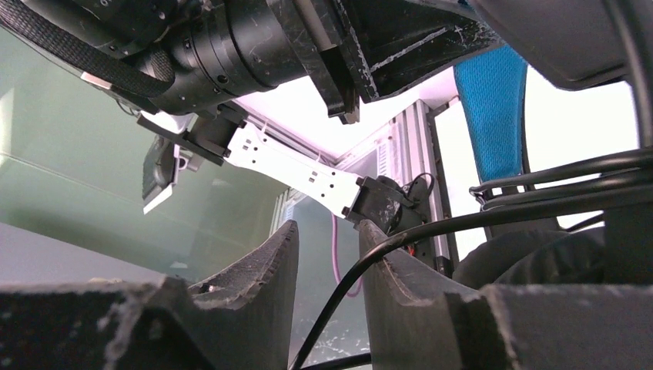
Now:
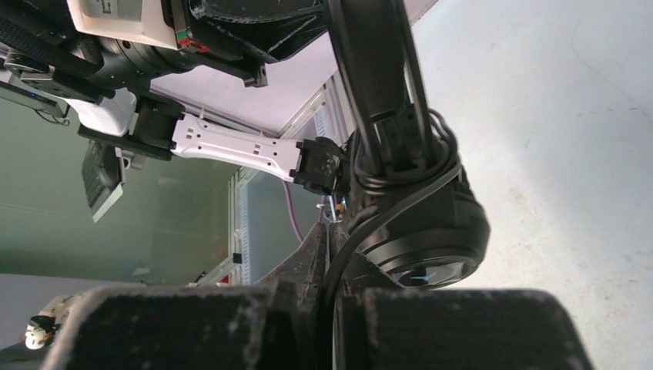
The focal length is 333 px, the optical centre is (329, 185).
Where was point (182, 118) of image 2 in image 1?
[242, 126]
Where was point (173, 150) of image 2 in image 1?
[226, 158]
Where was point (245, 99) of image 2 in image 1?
[312, 121]
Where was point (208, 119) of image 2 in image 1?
[269, 134]
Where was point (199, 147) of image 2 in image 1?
[253, 161]
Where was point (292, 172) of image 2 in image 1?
[345, 209]
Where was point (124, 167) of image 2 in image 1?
[179, 168]
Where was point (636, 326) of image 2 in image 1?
out of view
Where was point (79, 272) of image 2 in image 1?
[125, 254]
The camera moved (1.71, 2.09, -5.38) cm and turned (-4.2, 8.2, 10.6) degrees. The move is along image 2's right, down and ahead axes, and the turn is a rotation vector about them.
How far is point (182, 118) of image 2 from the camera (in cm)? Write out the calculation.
Same point in image 1: (242, 126)
Lens distortion: small
Corrected for the turn = (242, 126) rotated by (4.2, -8.2, -10.6) degrees = (175, 120)
Disparity in x = 175 − 182 = -7 px, too small to triangulate
Depth ≈ 50.7 cm
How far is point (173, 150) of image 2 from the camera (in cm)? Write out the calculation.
Same point in image 1: (226, 158)
Lens distortion: small
Corrected for the turn = (226, 158) rotated by (4.2, -8.2, -10.6) degrees = (164, 156)
Disparity in x = 164 − 173 = -9 px, too small to triangulate
Depth ≈ 49.6 cm
